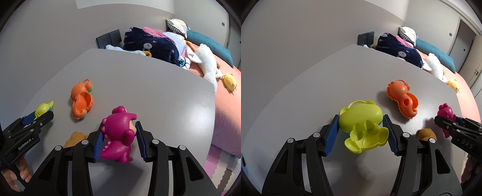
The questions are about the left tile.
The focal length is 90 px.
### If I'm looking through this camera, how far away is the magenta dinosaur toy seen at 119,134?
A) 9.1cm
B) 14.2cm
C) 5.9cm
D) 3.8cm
A

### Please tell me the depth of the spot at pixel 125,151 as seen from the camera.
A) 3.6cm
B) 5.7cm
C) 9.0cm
C

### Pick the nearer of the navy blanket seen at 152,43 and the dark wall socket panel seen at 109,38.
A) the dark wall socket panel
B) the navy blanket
B

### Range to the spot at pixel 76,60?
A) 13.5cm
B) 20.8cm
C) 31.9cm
C

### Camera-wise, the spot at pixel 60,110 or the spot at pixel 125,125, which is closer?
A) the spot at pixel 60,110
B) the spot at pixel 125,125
B

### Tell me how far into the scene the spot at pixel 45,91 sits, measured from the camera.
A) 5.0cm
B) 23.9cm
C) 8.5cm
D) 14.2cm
B

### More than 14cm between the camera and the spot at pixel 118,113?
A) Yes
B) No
B

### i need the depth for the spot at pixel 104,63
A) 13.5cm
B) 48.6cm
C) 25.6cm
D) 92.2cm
C

